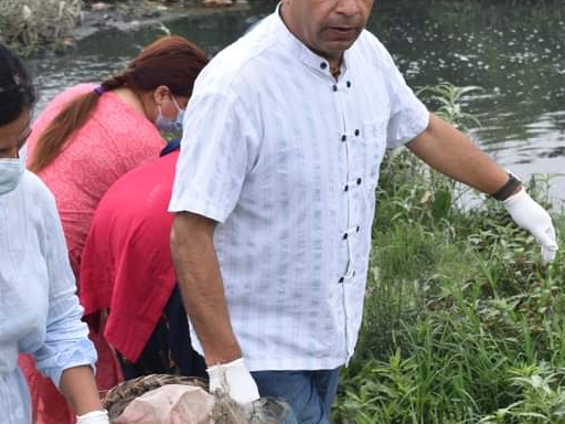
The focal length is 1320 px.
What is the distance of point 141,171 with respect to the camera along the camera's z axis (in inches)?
157

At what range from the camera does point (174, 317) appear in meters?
3.87

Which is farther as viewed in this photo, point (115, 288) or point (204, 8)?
point (204, 8)

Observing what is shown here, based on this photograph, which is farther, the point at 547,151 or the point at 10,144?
the point at 547,151

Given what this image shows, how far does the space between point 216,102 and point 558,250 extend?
211 cm

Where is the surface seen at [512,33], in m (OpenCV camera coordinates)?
(1.99, -1.54, 11.40)

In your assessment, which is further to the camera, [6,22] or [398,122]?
[6,22]

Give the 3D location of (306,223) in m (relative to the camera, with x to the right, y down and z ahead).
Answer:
(0.05, 0.03, 2.99)

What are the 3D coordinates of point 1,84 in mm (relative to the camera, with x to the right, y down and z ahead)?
(-520, -236, 2501)

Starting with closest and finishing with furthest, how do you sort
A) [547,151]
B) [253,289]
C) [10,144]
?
1. [10,144]
2. [253,289]
3. [547,151]

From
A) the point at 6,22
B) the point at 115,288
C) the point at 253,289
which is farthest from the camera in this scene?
the point at 6,22

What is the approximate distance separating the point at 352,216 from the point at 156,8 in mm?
9856

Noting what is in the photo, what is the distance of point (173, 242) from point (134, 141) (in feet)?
4.42

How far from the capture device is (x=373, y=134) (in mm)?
3131

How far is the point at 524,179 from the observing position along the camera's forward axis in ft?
24.5

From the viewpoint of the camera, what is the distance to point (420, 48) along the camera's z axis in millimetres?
11043

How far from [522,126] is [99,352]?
5.19m

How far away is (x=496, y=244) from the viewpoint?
205 inches

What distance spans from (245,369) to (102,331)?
1380 mm

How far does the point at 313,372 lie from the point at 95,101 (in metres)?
1.48

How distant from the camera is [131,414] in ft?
9.34

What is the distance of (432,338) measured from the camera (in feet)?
14.2

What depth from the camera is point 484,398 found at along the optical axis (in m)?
4.16
